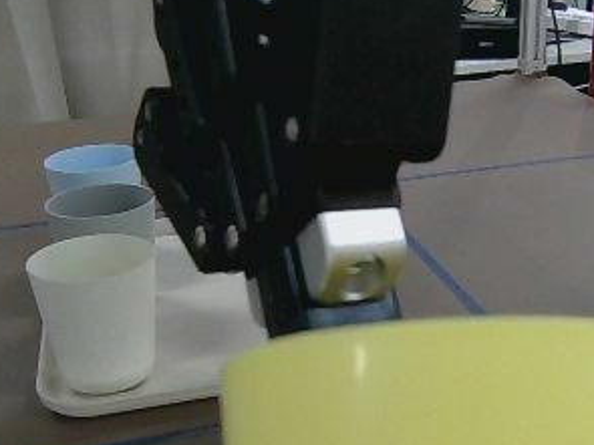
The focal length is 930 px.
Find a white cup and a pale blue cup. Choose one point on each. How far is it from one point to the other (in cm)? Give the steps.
White cup: at (91, 280), depth ≈ 54.2 cm
Pale blue cup: at (91, 164), depth ≈ 76.7 cm
Gap in the image plane ≈ 11.9 cm
Depth gap = 76.7 − 54.2 = 22.5 cm
Total distance = √(gap in the image plane² + depth gap²) = √(11.9² + 22.5²) = 25.5 cm
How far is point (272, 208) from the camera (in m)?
0.190
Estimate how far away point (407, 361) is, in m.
0.104
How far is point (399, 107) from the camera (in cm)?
17.3
